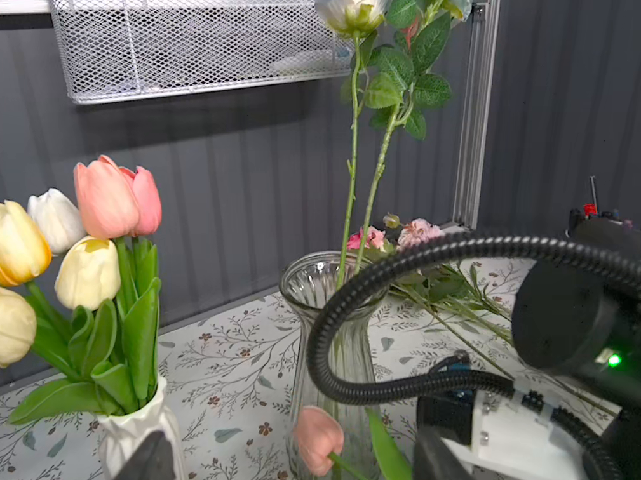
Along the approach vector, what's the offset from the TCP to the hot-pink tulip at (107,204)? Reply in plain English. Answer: Around 159 millimetres to go.
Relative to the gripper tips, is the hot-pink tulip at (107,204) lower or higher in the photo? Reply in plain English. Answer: In the photo, the hot-pink tulip at (107,204) appears higher than the gripper tips.
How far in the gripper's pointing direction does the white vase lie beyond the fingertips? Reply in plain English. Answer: 139 millimetres.
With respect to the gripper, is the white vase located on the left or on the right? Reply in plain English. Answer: Left, as far as I can tell.
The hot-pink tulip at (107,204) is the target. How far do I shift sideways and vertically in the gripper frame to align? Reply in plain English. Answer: The gripper should go 104 millimetres to the left and 22 millimetres down.
